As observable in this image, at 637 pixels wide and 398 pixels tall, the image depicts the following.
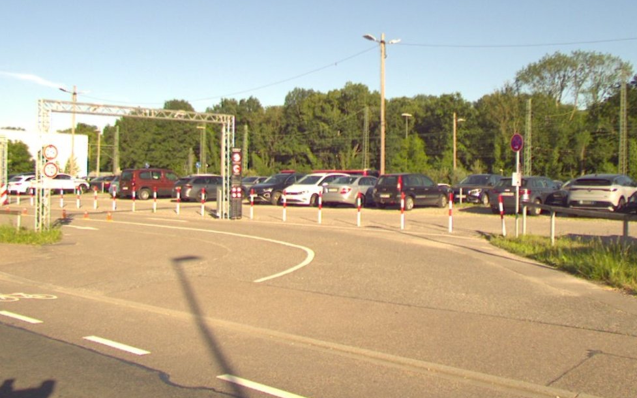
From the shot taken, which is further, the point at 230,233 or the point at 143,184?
the point at 143,184

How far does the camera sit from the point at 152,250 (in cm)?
1487

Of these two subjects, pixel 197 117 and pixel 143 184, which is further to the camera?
pixel 143 184

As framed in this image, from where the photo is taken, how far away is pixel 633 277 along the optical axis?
9.69m

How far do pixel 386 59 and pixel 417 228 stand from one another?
15183 millimetres

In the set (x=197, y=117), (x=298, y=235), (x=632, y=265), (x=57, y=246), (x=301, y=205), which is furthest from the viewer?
(x=301, y=205)

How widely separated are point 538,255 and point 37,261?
10.00m

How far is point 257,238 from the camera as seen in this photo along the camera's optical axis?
16747 mm

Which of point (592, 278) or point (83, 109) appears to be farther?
point (83, 109)

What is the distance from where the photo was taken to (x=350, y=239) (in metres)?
16.6

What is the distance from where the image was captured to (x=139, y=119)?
19569 millimetres

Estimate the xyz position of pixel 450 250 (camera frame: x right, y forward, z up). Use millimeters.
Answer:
(2869, 14258, -1066)

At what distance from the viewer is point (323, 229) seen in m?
19.6

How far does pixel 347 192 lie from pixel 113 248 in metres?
14.2

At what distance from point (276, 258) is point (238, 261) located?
809 millimetres

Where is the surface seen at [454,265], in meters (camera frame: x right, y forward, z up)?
(2.44, 11.80, -1.15)

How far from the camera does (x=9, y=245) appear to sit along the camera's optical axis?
51.5 feet

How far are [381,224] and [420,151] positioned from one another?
36.2 metres

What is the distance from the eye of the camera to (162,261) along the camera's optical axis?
1323 cm

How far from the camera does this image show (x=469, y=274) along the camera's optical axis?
10.9 meters

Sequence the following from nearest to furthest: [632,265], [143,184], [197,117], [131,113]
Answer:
1. [632,265]
2. [131,113]
3. [197,117]
4. [143,184]

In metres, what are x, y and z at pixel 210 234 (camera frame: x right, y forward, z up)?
(-2.94, 17.92, -0.93)

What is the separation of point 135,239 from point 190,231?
6.69 feet
